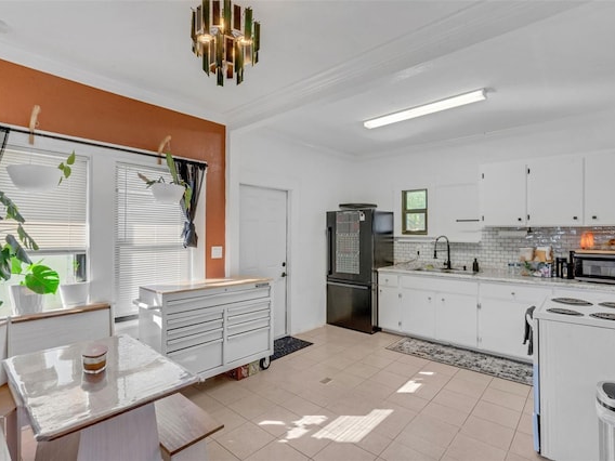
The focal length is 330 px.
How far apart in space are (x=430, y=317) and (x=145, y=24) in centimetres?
425

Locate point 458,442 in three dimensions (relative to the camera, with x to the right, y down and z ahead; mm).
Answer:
(1071, 1504, 2349)

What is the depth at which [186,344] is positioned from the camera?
2822 millimetres

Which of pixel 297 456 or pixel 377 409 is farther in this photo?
pixel 377 409

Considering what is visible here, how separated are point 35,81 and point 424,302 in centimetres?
458

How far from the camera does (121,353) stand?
1.68 metres

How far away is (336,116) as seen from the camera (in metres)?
3.71

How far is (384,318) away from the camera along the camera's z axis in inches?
187

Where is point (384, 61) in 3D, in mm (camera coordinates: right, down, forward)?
(564, -1240, 2408)

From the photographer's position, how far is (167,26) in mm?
2123

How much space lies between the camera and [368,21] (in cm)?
208

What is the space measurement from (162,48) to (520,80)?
2924 mm

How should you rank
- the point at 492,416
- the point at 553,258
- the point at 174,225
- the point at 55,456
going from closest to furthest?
the point at 55,456 → the point at 492,416 → the point at 174,225 → the point at 553,258

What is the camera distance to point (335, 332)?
4785 millimetres

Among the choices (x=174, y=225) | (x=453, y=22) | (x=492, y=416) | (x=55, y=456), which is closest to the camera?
(x=55, y=456)

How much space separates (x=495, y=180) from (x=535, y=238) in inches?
34.6

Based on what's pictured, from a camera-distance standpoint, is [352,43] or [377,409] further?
[377,409]

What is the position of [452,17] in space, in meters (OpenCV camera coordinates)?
(0.88, -1.30, 2.02)

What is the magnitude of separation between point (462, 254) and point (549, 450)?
282 centimetres

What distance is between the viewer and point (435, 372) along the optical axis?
11.4 feet

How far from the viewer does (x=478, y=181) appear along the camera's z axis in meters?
4.45

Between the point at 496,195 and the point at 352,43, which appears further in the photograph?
the point at 496,195

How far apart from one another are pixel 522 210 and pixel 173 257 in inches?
158
